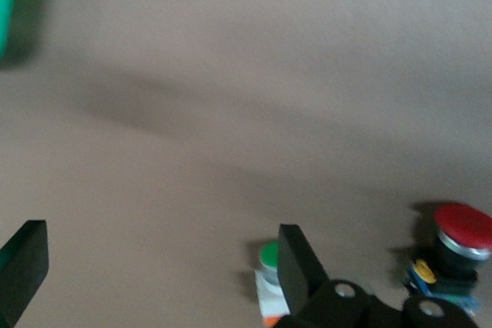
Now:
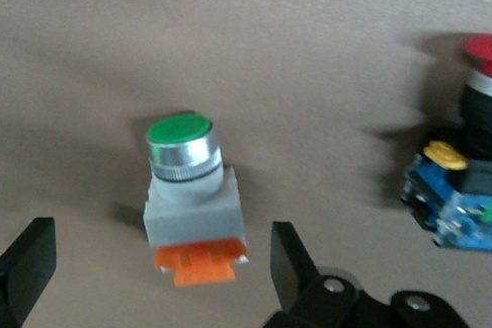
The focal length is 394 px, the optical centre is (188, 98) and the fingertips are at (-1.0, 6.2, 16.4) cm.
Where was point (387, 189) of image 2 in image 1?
[393, 277]
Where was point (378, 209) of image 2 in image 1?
[388, 287]
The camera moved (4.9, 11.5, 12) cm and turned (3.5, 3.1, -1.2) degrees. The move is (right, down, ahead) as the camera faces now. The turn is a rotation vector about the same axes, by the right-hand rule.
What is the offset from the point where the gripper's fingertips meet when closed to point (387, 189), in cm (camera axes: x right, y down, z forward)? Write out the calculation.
Match in image 1: (393, 277)
Lens distortion: small
Without the rotation = (393, 277) rotated by (-3.5, -3.1, 1.2) degrees = (368, 306)
Parallax in y = 306 − 189 = 117 px
Pixels from centre = 306 − 98 = 208 px
Depth = (focal length × move down − pixels from centre × move ahead) / parallax = (394 × 11.5 − 208 × 12) / 117 = (4531 − 2496) / 117 = 2035 / 117 = 17.4 cm
Right of the camera = (x − centre x) × depth / focal length = (387 − 188) × 17.4 / 394 = 8.8 cm
Down from the camera = (y − centre y) × depth / focal length = (189 − 98) × 17.4 / 394 = 4.0 cm
From the fingertips = (right, down, depth) − fingertips = (8.8, 4.0, 17.4) − (-1.0, 6.2, 16.4) = (9.8, -2.2, 1.0) cm
Would the fingertips close on that exact spot? no
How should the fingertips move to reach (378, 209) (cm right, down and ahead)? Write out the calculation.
Match in image 1: (388, 287)
Lens distortion: small
Without the rotation = (388, 287) rotated by (-3.5, -3.1, 1.2) degrees = (363, 316)
Parallax in y = 316 − 209 = 107 px
Pixels from centre = 316 − 98 = 218 px
Depth = (focal length × move down − pixels from centre × move ahead) / parallax = (394 × 11.5 − 218 × 12) / 107 = (4531 − 2616) / 107 = 1915 / 107 = 17.9 cm
Right of the camera = (x − centre x) × depth / focal length = (378 − 188) × 17.9 / 394 = 8.6 cm
Down from the camera = (y − centre y) × depth / focal length = (209 − 98) × 17.9 / 394 = 5.0 cm
From the fingertips = (right, down, depth) − fingertips = (8.6, 5.0, 17.9) − (-1.0, 6.2, 16.4) = (9.6, -1.2, 1.5) cm
Would the fingertips close on that exact spot? no
